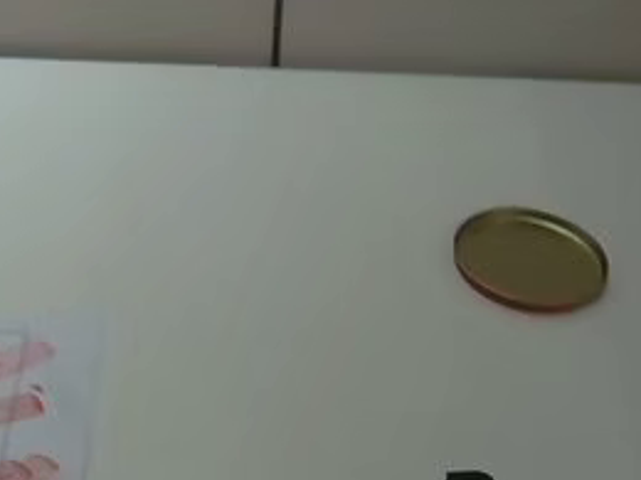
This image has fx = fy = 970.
**need distance the spot at pixel (277, 225) to the spot at pixel (363, 20)
(Unit: cm) A rough figure will do. Write numbers in words.**
Fifteen centimetres

**Which object has the greater depth, the spot at pixel (462, 252) or the spot at pixel (203, 28)?**
The spot at pixel (203, 28)

**depth of the spot at pixel (277, 225)
(Unit: cm) A rough figure will do. Write numbers in words.**
Forty-four centimetres

**Tell me the depth offset from the spot at pixel (114, 414) to the spot at pixel (363, 20). (Unit: cm) A rough figure will do. Write numbers in words.**
Eighteen centimetres

**The spot at pixel (319, 176) — depth? (Unit: cm) A rough figure will do. Write numbers in words.**
Forty-seven centimetres

**Distance of the spot at pixel (442, 84) from the lens? (Unit: cm) A rough figure will do. Write numbers in words.**
Fifty-four centimetres

